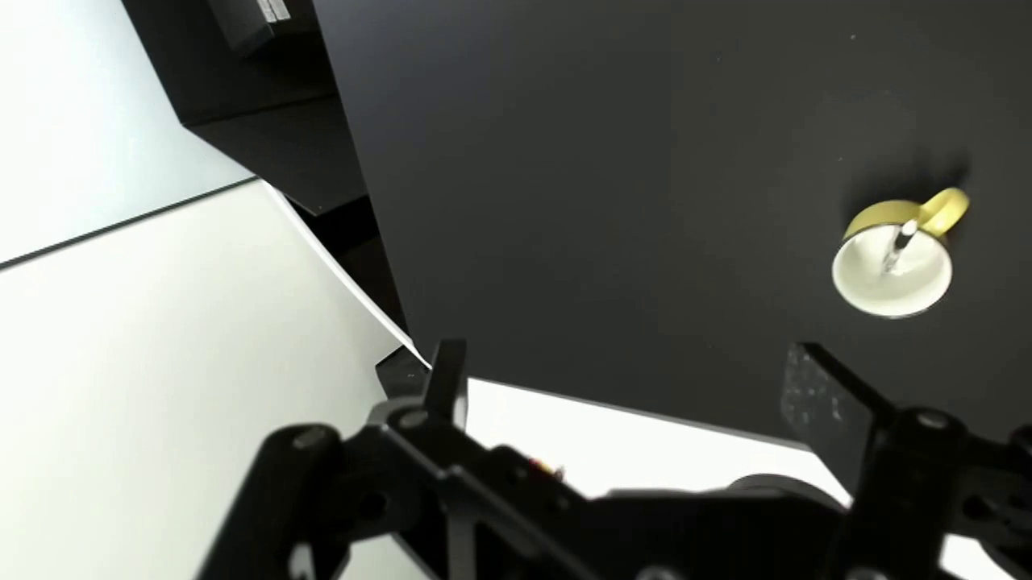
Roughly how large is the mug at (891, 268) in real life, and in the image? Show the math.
Real size ≈ 11.1 cm
Edge pixels: (881, 315), (908, 201)
Apparent size = √((908 − 881)² + (315 − 201)²) = 117 px
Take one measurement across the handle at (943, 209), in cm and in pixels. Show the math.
Real size ≈ 4.7 cm
Edge pixels: (921, 229), (964, 192)
Apparent size = √((964 − 921)² + (229 − 192)²) = 57 px
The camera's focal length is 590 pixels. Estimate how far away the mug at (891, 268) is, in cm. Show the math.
Depth = focal length × real size ÷ apparent size = 590 × 11.1 ÷ 117 = 56.0 cm
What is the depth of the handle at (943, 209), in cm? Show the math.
Depth = focal length × real size ÷ apparent size = 590 × 4.7 ÷ 57 = 48.6 cm
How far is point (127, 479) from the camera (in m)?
1.341
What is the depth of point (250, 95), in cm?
157.0
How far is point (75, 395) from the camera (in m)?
1.267
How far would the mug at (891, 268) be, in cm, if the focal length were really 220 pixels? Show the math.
Depth = focal length × real size ÷ apparent size = 220 × 11.1 ÷ 117 = 20.9 cm
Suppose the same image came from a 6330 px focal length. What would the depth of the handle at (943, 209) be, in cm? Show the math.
Depth = focal length × real size ÷ apparent size = 6330 × 4.7 ÷ 57 = 521.9 cm
